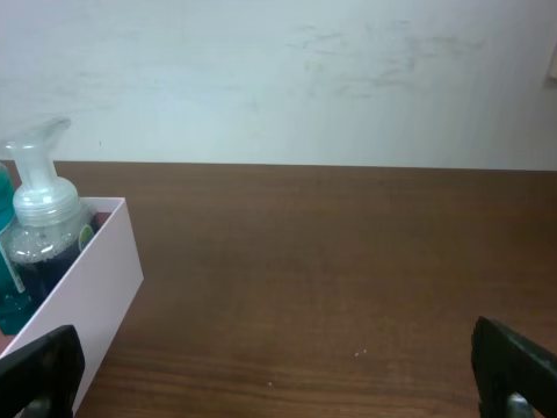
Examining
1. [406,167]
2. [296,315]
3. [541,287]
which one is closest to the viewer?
[296,315]

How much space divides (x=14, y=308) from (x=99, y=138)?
407 mm

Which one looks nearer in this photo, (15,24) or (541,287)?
(541,287)

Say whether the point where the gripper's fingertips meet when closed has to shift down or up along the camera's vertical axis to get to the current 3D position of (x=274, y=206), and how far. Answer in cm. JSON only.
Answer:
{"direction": "up", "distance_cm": 3.8}

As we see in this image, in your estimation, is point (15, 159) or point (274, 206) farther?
point (274, 206)

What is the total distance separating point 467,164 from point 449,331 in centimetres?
37.6

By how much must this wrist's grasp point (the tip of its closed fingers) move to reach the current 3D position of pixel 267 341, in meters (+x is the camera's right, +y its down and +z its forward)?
(-0.005, 0.075, 0.216)

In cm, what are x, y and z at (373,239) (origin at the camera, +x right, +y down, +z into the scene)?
(10.9, 3.6, 44.1)

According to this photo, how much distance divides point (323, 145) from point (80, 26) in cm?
40.8

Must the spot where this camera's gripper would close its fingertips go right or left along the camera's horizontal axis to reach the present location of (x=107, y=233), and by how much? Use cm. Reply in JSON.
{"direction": "left", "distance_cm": 13.4}

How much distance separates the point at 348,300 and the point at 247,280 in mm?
100

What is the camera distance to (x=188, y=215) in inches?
19.21

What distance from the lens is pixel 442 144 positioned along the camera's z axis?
60.1cm

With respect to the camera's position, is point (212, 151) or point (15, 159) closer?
point (15, 159)

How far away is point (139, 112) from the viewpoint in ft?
1.966

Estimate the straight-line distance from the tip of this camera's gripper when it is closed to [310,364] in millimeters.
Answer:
217

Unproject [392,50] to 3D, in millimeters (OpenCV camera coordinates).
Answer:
(161, -224, 537)

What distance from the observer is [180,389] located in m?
0.272

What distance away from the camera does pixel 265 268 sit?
393 mm

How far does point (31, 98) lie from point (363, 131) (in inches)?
21.34

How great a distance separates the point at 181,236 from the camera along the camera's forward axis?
0.444 metres

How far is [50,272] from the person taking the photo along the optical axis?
26.0 centimetres

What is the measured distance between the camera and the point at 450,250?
0.424 metres

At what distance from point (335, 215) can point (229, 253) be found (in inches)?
6.05

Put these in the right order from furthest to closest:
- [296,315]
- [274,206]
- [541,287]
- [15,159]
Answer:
[274,206] > [541,287] > [296,315] > [15,159]

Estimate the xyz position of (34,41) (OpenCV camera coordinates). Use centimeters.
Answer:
(-37.3, -25.6, 55.3)

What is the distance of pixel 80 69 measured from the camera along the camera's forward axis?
1.871ft
